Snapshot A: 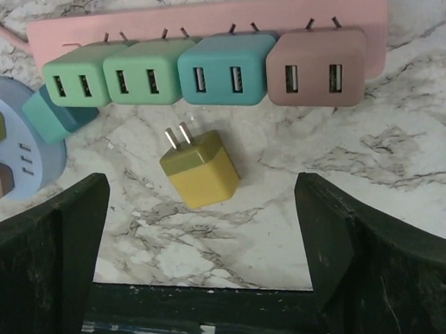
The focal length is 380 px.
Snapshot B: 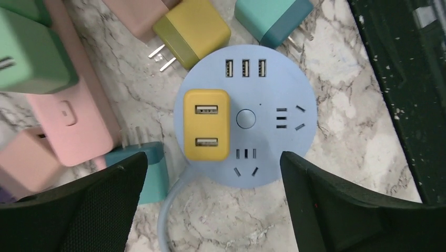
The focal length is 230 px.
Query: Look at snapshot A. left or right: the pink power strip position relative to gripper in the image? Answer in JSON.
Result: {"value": "right"}
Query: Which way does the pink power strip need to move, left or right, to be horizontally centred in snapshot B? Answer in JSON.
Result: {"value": "right"}
